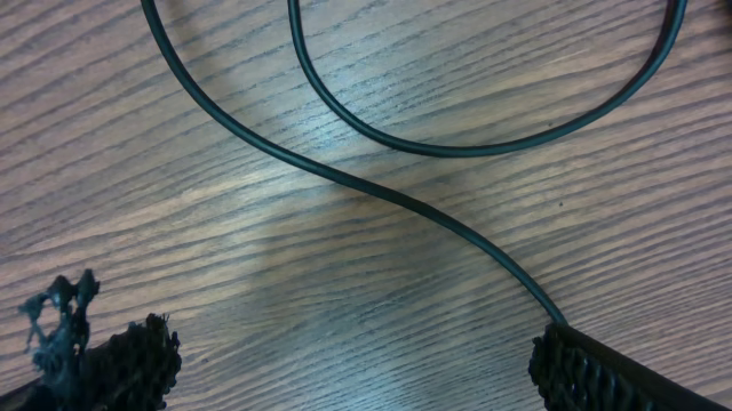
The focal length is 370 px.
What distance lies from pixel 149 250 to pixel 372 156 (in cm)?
11.1

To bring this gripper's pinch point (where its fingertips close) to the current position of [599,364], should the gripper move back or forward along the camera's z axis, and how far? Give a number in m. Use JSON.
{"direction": "back", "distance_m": 0.022}

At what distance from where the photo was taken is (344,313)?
0.172m

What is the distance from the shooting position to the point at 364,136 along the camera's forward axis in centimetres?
16.4

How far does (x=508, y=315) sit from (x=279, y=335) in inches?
4.20

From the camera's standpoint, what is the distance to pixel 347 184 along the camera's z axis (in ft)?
0.449

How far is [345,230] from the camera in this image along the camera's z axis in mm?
168

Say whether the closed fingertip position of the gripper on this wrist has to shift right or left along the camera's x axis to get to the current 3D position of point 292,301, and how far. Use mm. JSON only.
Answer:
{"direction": "left", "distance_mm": 32}

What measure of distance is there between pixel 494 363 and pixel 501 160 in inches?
3.74

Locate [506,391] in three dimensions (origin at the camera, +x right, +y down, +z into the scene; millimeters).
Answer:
(68, 89, 175)

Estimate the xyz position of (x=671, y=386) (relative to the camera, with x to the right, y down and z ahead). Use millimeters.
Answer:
(52, 31, 62)

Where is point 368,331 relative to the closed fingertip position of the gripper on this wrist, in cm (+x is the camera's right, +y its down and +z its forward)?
(0.3, 2.5, 7.8)

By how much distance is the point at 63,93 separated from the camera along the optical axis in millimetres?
164

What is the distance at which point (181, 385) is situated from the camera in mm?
177

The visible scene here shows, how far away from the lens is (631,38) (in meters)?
0.158

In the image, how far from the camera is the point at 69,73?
0.163 metres

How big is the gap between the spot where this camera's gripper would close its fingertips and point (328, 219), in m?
0.079

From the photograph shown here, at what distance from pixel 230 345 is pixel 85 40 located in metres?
0.151

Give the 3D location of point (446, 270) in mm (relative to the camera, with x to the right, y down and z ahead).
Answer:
(38, 30, 169)

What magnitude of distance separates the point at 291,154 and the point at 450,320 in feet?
0.345

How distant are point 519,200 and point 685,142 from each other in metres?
0.077

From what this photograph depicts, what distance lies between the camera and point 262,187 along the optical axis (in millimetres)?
167
